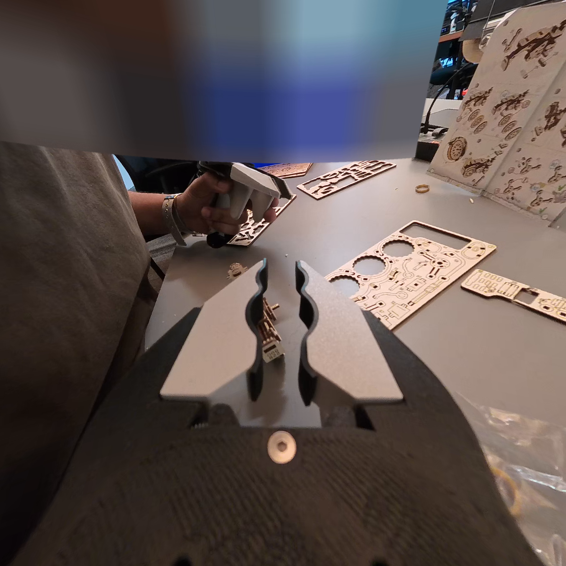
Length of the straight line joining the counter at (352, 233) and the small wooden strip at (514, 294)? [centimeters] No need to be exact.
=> 17 cm
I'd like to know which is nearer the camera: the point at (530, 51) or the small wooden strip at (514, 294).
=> the small wooden strip at (514, 294)
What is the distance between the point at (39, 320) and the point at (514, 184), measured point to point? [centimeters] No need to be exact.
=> 45 cm
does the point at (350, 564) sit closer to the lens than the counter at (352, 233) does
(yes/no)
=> yes
